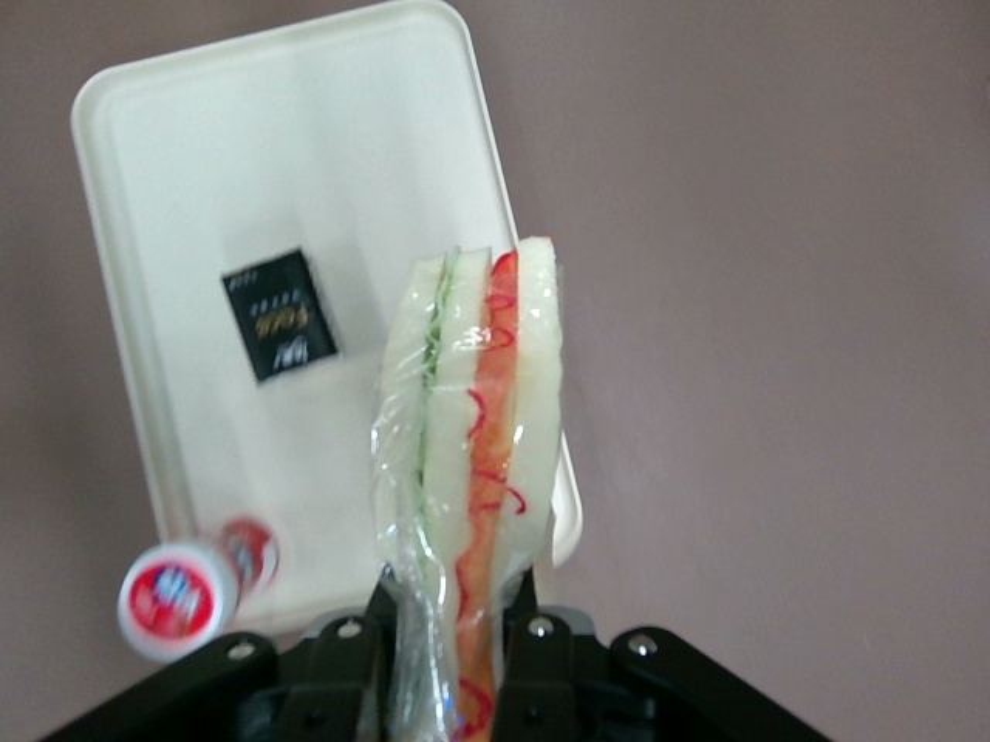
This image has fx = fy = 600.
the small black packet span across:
5.0 cm
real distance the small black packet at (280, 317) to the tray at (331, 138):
12.8 cm
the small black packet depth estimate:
36.1 cm
